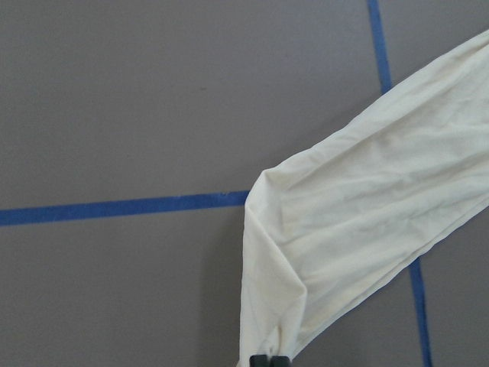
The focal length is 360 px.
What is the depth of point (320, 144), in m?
0.253
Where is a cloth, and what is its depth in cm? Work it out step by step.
Pixel: (344, 214)
Endpoints: (320, 142), (412, 260)
Apparent size = sqrt((412 - 320)^2 + (260 - 142)^2) = 150 px
Real size ≈ 11.4 cm
Distance from the camera = focal length * real size / apparent size = 360 * 11.4 / 150 = 27.4 cm
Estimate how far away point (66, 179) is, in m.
0.222
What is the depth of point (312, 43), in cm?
27.5
